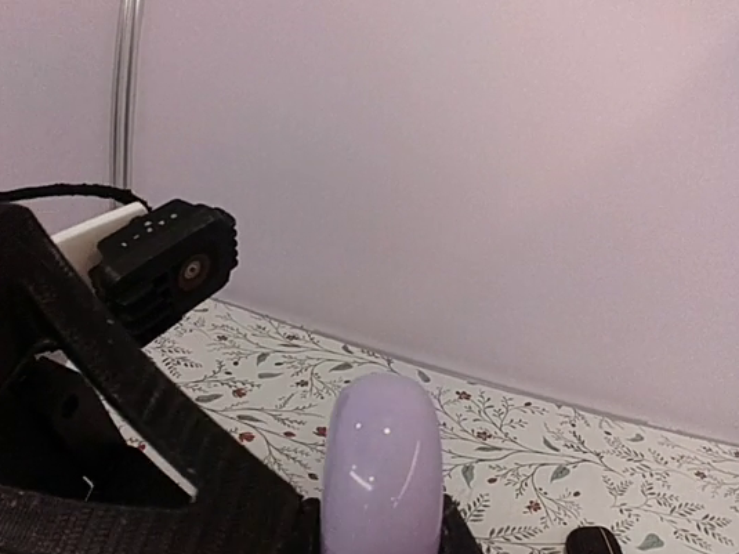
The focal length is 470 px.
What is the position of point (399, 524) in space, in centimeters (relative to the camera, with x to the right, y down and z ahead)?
(0.4, 3.6, 6.3)

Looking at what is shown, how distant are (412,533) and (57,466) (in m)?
0.09

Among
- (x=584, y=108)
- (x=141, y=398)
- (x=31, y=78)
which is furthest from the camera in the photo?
(x=31, y=78)

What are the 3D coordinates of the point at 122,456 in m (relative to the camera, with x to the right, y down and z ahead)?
(-0.064, 0.047, 0.105)

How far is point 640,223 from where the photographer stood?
0.47 metres

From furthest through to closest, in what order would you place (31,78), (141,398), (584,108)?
(31,78), (584,108), (141,398)

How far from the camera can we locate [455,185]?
544 millimetres

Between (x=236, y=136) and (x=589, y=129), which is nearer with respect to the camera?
(x=589, y=129)

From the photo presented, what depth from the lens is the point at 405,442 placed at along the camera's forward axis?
2.75 inches

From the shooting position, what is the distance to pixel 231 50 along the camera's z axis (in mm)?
611

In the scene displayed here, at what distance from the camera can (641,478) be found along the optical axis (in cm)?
40.1

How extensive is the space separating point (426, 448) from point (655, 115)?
51.5cm

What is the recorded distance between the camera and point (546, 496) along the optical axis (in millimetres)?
379

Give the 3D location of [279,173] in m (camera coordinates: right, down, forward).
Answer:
(-0.124, -0.143, 0.632)

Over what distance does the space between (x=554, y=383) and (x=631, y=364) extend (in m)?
0.10

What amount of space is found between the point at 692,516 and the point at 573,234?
33.5 centimetres

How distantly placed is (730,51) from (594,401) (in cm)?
45.4

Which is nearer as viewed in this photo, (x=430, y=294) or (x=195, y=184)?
(x=430, y=294)

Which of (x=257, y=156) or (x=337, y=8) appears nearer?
(x=337, y=8)

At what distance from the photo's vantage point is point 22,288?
7.1 centimetres

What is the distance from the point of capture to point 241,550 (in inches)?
2.72

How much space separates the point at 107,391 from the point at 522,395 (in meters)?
0.56

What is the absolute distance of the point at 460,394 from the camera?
1.753 ft
